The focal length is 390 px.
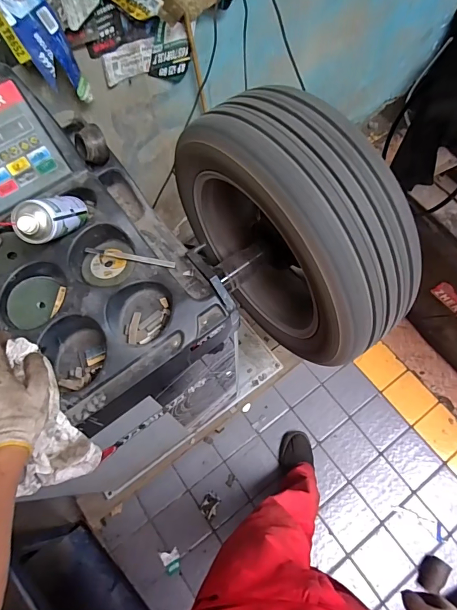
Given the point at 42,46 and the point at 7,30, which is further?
the point at 42,46

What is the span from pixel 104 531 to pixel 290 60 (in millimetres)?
1633

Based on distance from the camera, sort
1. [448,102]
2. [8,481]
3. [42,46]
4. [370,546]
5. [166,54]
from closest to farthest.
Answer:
[8,481] → [42,46] → [448,102] → [166,54] → [370,546]

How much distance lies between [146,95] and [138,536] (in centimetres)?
140.4

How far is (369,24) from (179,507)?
195.2 cm

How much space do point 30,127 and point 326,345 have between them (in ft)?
2.250

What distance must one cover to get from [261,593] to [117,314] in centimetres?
46.3

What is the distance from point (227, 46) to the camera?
1144 millimetres

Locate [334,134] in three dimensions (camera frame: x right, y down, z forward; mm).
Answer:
(171, -275, 622)

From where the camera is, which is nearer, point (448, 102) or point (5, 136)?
point (5, 136)

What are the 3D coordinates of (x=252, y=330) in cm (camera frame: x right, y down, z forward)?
(9.0, 9.6, 144.0)

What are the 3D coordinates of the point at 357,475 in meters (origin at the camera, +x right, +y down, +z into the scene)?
(0.449, 0.593, 1.347)

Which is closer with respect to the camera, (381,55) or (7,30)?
(7,30)

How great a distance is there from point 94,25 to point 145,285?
0.662m

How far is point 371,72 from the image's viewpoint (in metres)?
1.768

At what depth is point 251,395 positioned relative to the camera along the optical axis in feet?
4.686

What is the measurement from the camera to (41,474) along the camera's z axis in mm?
584

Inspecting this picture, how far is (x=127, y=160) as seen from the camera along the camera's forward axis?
4.051 ft

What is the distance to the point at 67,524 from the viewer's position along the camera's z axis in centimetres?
131.8

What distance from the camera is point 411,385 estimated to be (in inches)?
57.96

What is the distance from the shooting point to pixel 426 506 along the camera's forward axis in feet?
4.289

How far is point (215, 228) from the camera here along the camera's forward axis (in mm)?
1044

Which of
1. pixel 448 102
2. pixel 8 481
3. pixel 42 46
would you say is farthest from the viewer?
pixel 448 102
